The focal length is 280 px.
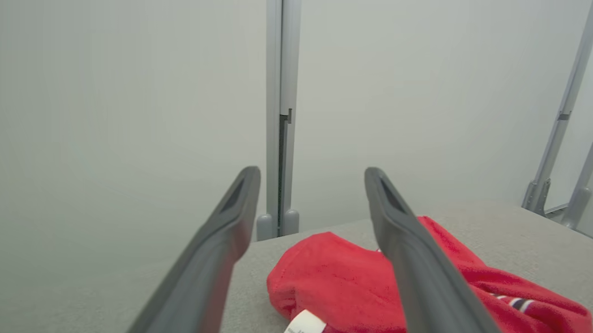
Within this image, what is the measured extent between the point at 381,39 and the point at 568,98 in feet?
2.813

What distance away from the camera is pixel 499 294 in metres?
0.173

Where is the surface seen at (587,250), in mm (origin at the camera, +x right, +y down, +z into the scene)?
(464, 137, 392)

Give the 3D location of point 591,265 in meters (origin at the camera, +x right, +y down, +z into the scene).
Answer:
(0.430, 0.146, 0.355)

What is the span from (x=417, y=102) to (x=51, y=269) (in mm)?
910

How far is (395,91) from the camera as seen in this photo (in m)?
0.686

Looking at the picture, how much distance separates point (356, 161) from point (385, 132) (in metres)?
0.111

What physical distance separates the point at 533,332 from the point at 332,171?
0.575m

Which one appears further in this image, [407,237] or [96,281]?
[96,281]

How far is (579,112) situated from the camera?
915mm

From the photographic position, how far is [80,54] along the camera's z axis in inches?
18.33

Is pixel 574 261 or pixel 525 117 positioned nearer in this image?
pixel 574 261

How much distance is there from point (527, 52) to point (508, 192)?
1.753ft

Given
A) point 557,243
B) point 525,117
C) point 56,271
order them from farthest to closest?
point 525,117, point 56,271, point 557,243

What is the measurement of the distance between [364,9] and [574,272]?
601 mm

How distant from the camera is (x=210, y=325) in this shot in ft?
0.215

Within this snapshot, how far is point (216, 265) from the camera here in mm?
72

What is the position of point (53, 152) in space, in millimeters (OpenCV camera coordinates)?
(-423, -24, 504)

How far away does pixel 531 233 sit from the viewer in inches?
16.95

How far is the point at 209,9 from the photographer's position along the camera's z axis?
0.501 metres

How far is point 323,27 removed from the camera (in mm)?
575

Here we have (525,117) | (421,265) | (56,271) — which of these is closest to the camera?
(421,265)

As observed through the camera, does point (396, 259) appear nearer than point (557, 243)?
Yes
